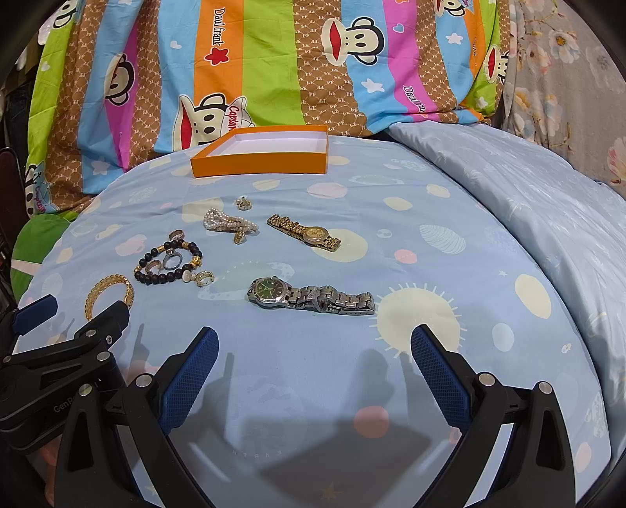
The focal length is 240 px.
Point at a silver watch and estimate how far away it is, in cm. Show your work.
Location: (268, 292)
Endpoints: (249, 289), (373, 302)
Size in pixels = √((373 − 249)² + (302 − 289)²) = 125 px
Real size ≈ 8.6 cm
Distance = focal length × real size / size in pixels = 240 × 8.6 / 125 = 16.5 cm
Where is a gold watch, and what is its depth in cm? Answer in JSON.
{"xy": [313, 235], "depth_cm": 21.0}
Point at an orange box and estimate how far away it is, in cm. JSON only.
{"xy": [266, 142], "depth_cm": 44.8}
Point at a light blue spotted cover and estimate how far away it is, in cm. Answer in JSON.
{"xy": [312, 410], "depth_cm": 11.3}
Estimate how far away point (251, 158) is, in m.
0.310
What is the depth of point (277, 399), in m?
0.116
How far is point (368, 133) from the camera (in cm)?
49.6
